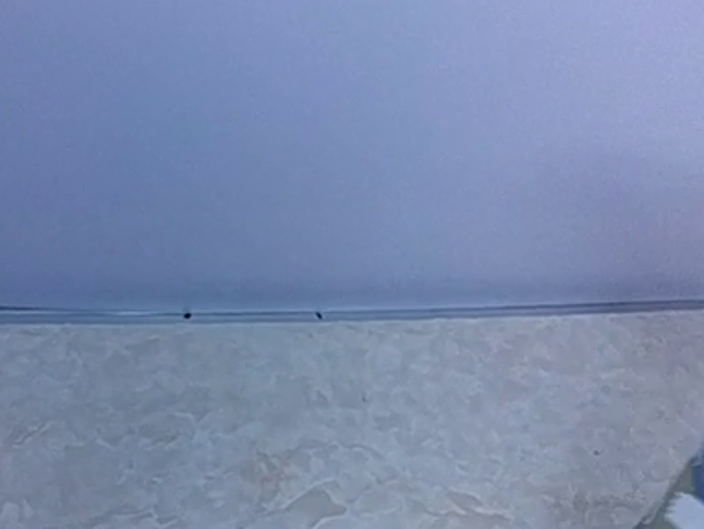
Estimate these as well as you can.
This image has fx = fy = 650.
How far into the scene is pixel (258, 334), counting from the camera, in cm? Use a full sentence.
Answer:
The z-distance from the camera to pixel (258, 334) is 56.6cm.
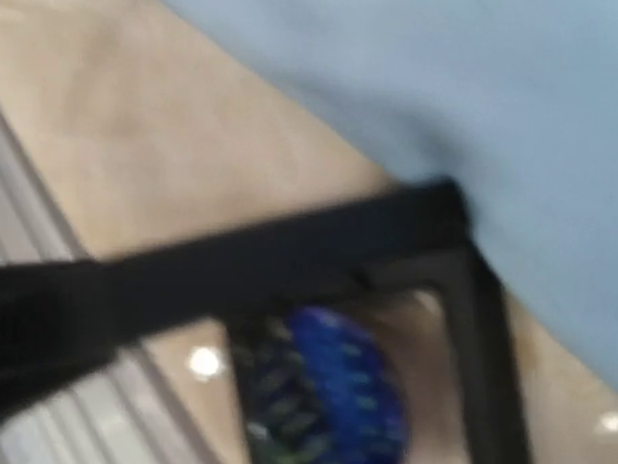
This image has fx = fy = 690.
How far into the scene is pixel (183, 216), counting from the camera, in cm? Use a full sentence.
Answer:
The z-distance from the camera to pixel (183, 216) is 18.5cm.
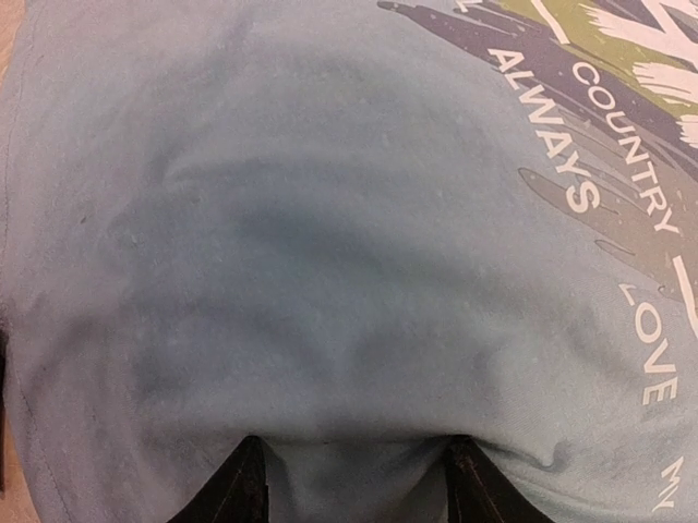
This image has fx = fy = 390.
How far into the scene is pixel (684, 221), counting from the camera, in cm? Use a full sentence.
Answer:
The z-distance from the camera to pixel (684, 221) is 10.0cm.
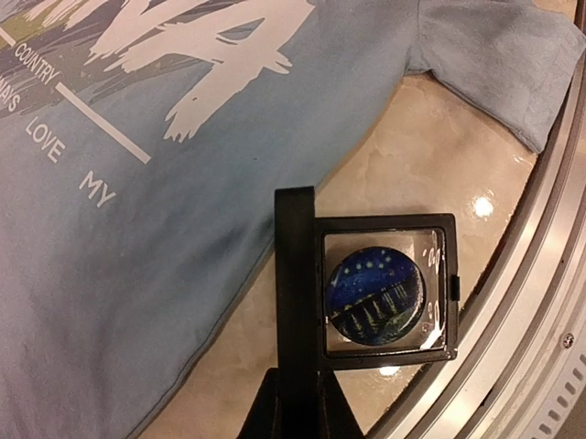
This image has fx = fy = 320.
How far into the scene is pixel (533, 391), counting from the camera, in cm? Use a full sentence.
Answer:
The z-distance from the camera to pixel (533, 391) is 14.1cm.
